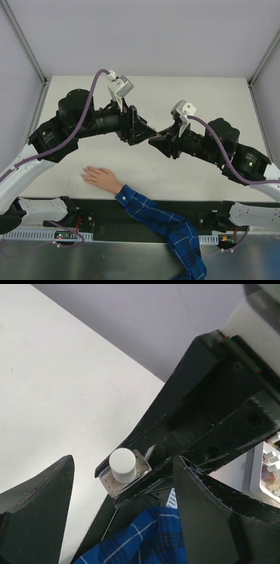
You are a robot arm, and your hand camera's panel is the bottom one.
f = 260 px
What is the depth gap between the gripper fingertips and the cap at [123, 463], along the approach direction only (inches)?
0.4 inches
